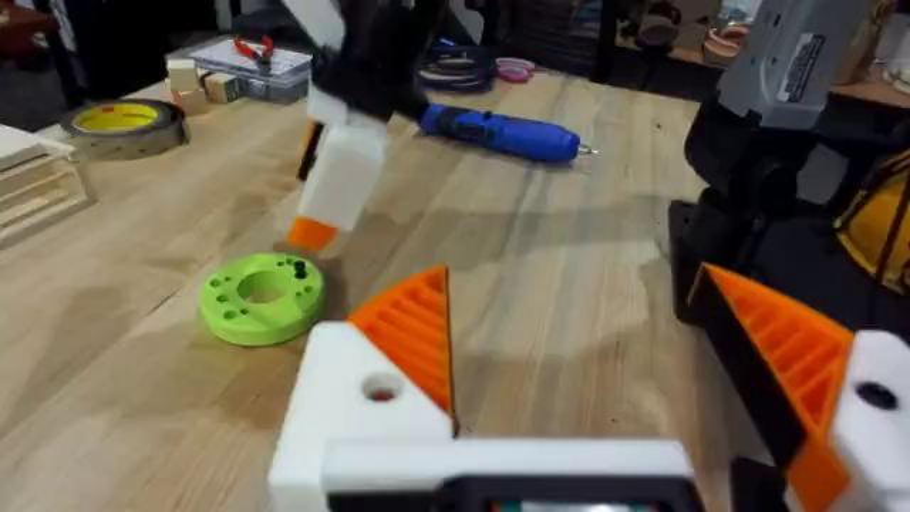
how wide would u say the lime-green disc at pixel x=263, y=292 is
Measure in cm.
approximately 8.4 cm
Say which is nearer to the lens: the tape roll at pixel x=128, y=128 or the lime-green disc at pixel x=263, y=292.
the lime-green disc
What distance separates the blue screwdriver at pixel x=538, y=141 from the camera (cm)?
approximately 60.5 cm
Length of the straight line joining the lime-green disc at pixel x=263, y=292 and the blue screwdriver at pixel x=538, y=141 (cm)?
approximately 36.0 cm
